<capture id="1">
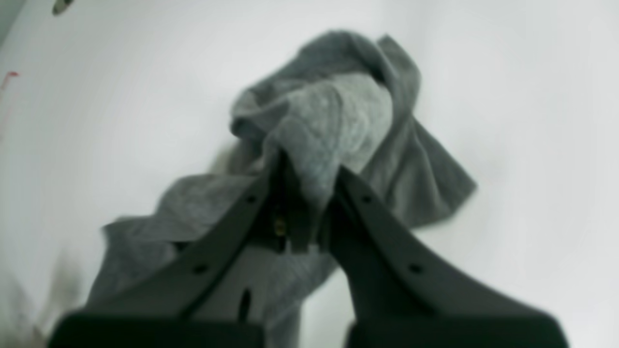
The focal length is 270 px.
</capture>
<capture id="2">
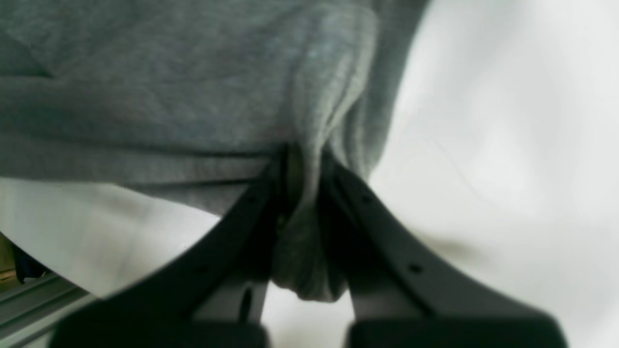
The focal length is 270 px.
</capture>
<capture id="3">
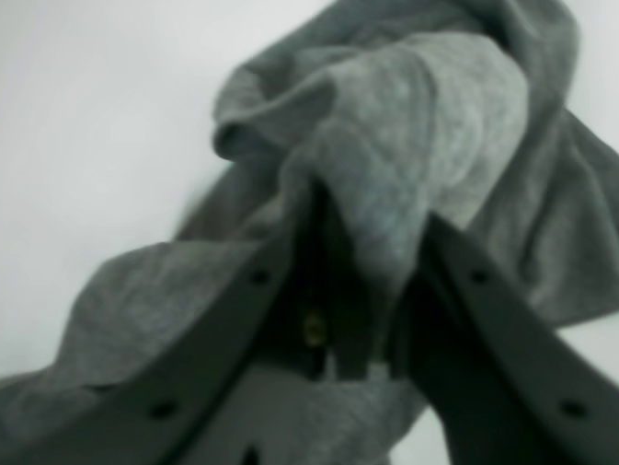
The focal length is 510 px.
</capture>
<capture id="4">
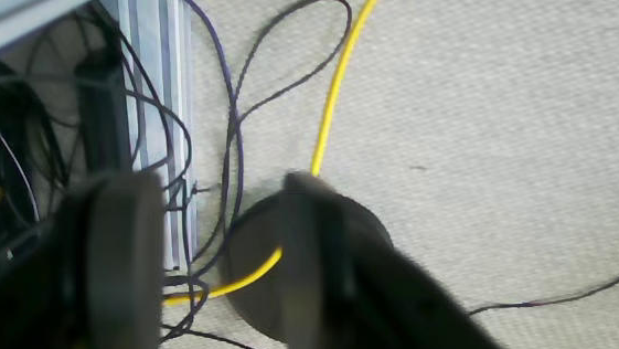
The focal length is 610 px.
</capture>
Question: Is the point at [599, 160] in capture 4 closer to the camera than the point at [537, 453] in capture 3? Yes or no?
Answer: No

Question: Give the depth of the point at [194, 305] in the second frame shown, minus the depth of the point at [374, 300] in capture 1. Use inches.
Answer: -0.9

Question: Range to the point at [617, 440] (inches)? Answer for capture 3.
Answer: 2.0

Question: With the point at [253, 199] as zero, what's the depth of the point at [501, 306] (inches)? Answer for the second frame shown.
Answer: -1.4

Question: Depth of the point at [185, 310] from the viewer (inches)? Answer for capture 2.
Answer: 1.8

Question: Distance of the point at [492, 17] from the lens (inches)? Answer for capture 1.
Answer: 10.1

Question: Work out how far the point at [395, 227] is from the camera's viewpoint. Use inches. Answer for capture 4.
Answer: 27.6

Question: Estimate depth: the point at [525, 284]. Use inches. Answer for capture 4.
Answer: 28.8

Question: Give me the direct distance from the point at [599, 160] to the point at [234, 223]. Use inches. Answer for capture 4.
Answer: 15.0

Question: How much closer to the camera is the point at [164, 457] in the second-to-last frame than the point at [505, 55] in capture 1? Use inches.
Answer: 7.5

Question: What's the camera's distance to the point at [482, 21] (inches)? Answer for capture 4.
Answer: 23.8

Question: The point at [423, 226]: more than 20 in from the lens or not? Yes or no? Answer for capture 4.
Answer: Yes

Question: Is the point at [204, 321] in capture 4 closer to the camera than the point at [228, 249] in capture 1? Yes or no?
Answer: No

